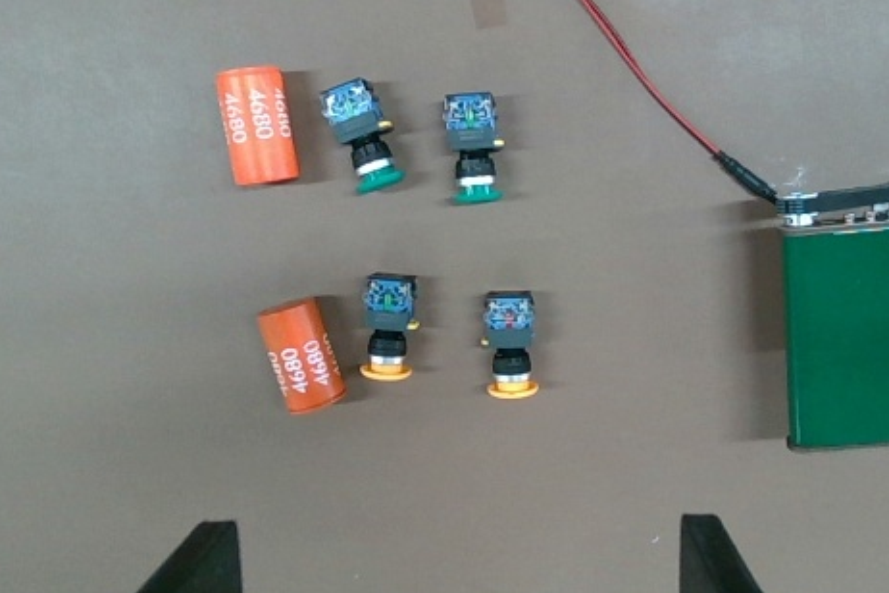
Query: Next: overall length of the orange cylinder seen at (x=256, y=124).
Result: around 3.2 inches
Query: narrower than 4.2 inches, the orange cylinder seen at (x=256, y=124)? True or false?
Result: true
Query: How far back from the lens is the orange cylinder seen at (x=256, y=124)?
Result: around 20.7 inches
